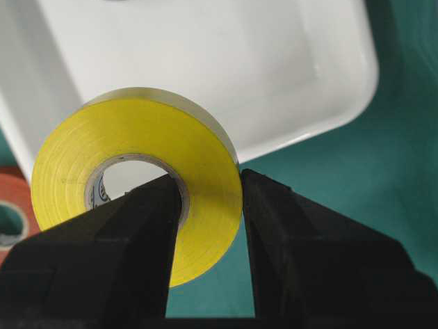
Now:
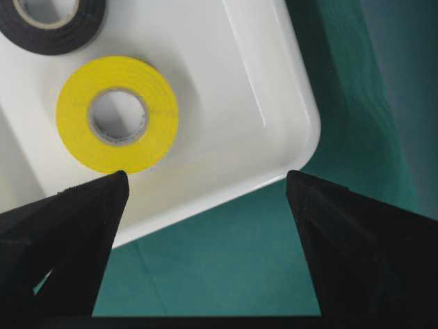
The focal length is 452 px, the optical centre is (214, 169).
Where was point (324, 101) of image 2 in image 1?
[380, 51]
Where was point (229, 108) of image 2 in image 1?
[283, 57]
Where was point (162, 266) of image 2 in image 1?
hidden
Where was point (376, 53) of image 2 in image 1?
out of view
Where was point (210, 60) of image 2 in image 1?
[266, 7]
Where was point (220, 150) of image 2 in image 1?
[272, 99]
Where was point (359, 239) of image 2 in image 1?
on the gripper
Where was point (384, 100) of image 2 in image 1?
out of view
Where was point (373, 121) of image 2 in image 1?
[429, 72]
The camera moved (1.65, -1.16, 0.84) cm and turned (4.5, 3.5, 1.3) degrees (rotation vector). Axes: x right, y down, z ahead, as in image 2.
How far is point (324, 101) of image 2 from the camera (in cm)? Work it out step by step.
In image 1: (380, 51)
Lens distortion: small
Corrected for the turn = (380, 51) rotated by (-4.5, -3.5, -1.3) degrees = (345, 87)
Disparity in x = 345 - 324 = 21 px
Pixels from centre = 345 - 214 = 131 px
Depth = (focal length * move right - pixels from centre * move ahead) / disparity = (452 * 1.65 - 131 * 0.84) / 21 = (745.8 - 110.04) / 21 = 635.76 / 21 = 30.3 cm
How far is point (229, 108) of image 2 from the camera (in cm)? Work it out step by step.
In image 1: (283, 57)
Lens distortion: small
Corrected for the turn = (283, 57) rotated by (-4.5, -3.5, -1.3) degrees = (252, 94)
Disparity in x = 252 - 229 = 23 px
Pixels from centre = 252 - 214 = 38 px
Depth = (focal length * move right - pixels from centre * move ahead) / disparity = (452 * 1.65 - 38 * 0.84) / 23 = (745.8 - 31.92) / 23 = 713.88 / 23 = 31.0 cm
